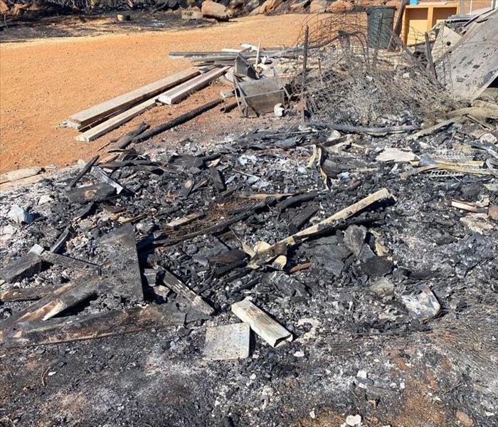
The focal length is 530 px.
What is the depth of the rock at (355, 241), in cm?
537.9
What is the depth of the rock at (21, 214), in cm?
643.8
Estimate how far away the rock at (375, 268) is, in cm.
507.8
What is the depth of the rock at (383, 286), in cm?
487.9
